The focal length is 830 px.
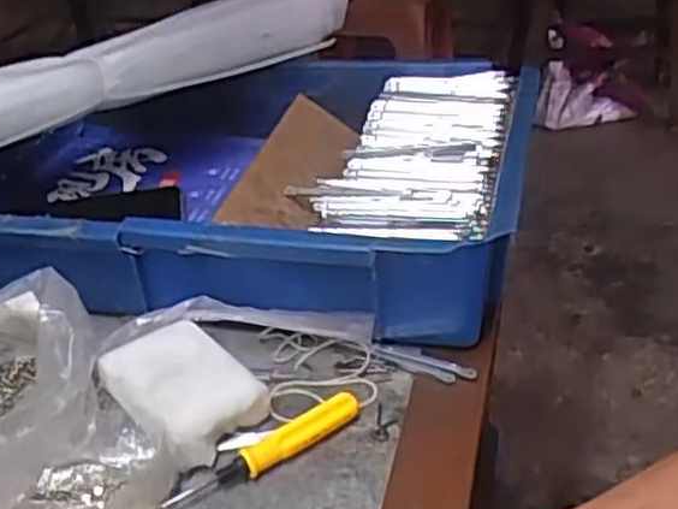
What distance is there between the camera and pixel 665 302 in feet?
4.872

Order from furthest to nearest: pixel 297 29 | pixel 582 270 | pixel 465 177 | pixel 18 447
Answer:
1. pixel 582 270
2. pixel 297 29
3. pixel 465 177
4. pixel 18 447

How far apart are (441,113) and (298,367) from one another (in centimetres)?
21.5

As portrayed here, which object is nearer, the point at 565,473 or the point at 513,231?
the point at 513,231

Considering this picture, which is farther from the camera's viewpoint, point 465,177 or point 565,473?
point 565,473

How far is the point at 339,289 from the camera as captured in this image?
45.7 centimetres

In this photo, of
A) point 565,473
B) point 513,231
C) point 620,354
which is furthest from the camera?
point 620,354

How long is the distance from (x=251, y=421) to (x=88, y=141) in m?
0.398

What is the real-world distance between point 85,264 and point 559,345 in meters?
1.063

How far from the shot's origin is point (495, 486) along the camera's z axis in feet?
3.859

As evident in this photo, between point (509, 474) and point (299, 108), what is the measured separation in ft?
2.397

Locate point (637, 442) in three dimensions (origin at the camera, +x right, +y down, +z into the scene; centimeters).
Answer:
(42.6, 26.9, 121.6)

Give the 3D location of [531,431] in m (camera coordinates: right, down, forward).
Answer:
(0.281, 0.259, 1.233)

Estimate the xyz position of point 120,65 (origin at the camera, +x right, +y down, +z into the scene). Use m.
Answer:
(-0.155, -0.134, 0.585)

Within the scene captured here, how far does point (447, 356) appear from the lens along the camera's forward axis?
46.4 cm

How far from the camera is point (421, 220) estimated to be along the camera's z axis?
1.716 feet

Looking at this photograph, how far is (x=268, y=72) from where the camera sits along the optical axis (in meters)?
0.651

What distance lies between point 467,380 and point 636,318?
1.100 meters

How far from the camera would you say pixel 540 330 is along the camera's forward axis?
1443mm

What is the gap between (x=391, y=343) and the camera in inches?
18.86

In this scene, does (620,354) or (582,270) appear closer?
(620,354)

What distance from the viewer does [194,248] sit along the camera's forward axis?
458 mm

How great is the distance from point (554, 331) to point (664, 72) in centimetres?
84.9
